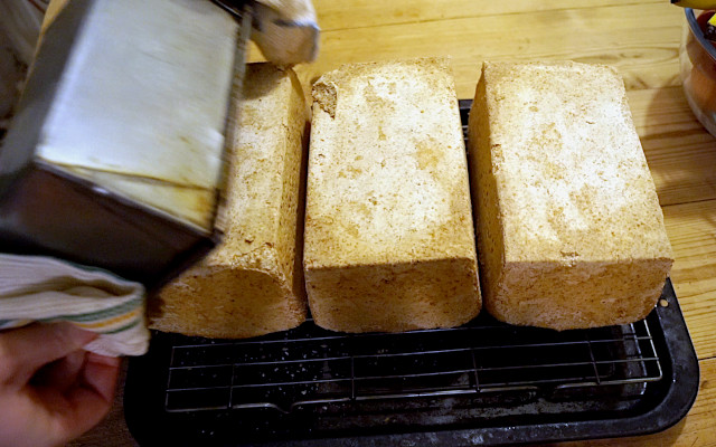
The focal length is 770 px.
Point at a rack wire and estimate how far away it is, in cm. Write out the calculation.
Position in the image: (406, 367)
Edges: (168, 377), (658, 357)
Size in the image = √((658 - 168)² + (377 - 357)²) = 490 px
Actual size ≈ 35.0 cm
Depth = focal length · actual size / size in the image = 770 · 35.0 / 490 = 55.0 cm
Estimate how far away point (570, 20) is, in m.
0.738
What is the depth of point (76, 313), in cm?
42.4
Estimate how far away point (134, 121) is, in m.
0.378
